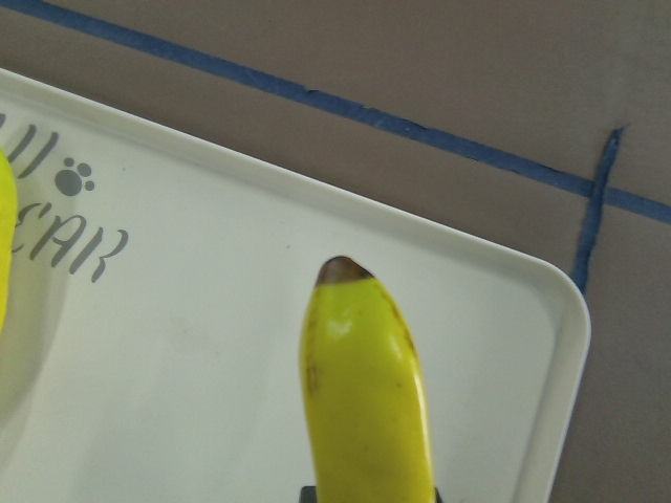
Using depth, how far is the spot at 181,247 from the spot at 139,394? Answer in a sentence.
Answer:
I get 74 mm.
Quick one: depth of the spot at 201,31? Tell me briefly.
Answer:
Maybe 260 mm.
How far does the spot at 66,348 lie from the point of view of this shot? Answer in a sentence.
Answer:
Its depth is about 237 mm.
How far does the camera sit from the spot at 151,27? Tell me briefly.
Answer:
Around 259 mm.
